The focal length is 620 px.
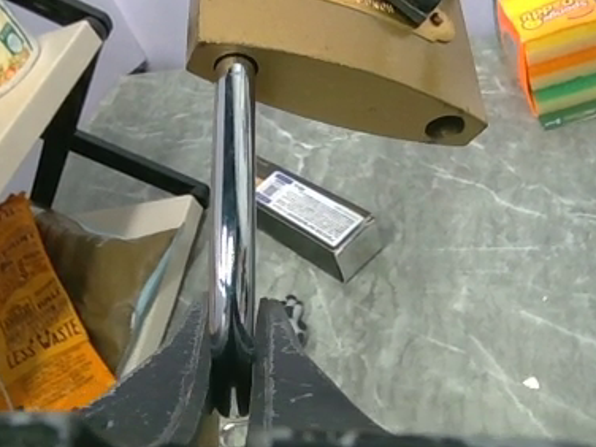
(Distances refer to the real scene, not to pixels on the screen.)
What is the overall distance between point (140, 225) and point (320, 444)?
1.944ft

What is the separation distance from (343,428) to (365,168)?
55.0 centimetres

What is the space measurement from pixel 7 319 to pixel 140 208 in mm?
173

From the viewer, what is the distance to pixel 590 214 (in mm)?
492

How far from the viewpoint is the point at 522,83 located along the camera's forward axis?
23.79 inches

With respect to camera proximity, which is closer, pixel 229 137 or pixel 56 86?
pixel 229 137

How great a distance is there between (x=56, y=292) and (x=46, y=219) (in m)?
0.116

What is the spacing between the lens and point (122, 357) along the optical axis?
494 mm

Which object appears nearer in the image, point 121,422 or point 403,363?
point 121,422

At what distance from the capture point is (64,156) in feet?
2.048

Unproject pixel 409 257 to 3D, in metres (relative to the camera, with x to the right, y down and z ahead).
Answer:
(0.092, 0.029, 0.521)

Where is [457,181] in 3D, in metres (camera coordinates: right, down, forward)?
(0.142, -0.037, 0.564)

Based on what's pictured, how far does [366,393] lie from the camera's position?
1.466 feet

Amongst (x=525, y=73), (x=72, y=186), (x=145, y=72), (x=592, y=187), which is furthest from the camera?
(x=145, y=72)

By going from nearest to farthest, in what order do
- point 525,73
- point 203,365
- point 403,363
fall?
1. point 203,365
2. point 403,363
3. point 525,73

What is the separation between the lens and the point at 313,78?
126mm

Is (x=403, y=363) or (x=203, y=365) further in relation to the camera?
(x=403, y=363)

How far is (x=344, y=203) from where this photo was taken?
52.9cm

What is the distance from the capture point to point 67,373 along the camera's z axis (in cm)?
46.6

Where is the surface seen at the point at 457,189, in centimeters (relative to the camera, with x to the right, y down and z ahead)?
(14.0, -3.0, 55.6)

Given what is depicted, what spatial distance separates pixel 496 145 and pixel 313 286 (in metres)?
0.216

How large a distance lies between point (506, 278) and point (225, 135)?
1.337 ft

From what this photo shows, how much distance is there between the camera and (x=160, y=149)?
0.763m
